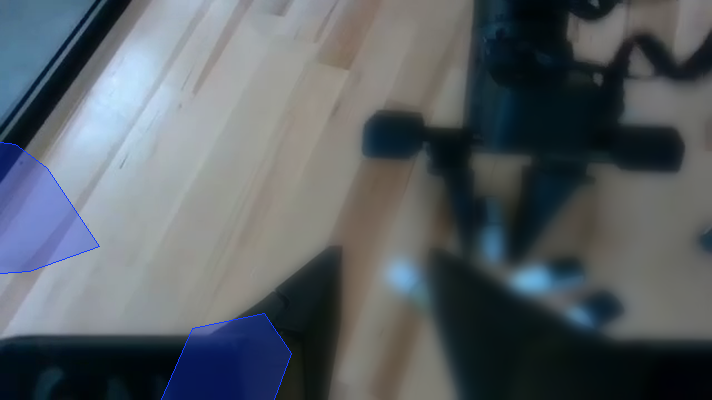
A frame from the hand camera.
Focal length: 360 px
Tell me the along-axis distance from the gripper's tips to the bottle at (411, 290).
The gripper's remaining advance to be level with the bottle at (411, 290) is 13.5 cm.
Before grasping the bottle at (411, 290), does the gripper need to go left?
no
